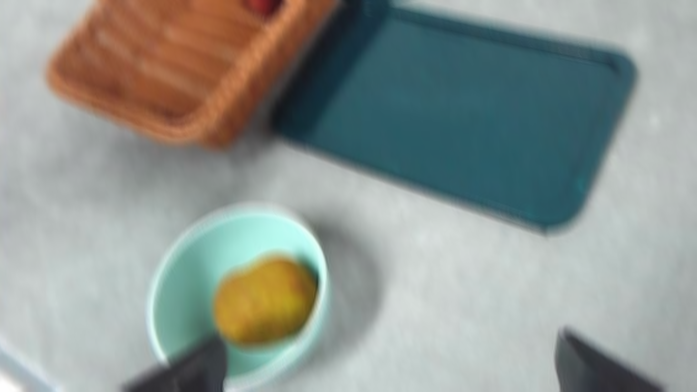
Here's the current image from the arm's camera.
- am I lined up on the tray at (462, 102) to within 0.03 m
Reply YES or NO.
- NO
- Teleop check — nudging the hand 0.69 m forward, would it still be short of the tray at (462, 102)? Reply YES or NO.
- NO
